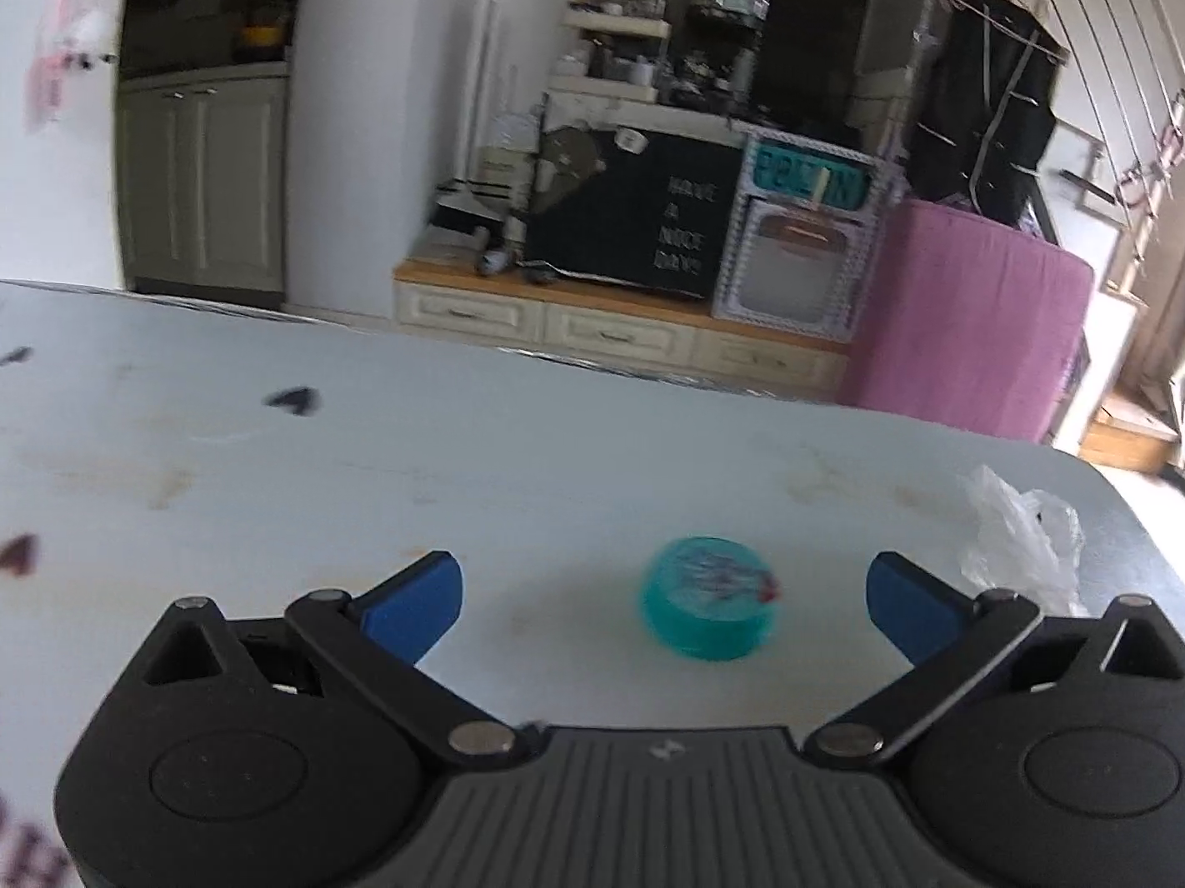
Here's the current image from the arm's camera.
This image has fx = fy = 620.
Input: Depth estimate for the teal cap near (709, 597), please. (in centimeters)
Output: 20.5 cm
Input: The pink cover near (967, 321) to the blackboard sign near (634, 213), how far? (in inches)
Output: 41.1 in
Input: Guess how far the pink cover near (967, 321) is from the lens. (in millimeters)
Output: 1643 mm
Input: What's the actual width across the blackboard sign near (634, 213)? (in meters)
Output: 0.510 m
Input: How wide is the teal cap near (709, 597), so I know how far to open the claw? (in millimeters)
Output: 47 mm
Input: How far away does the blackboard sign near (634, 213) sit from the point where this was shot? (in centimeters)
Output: 181.5 cm
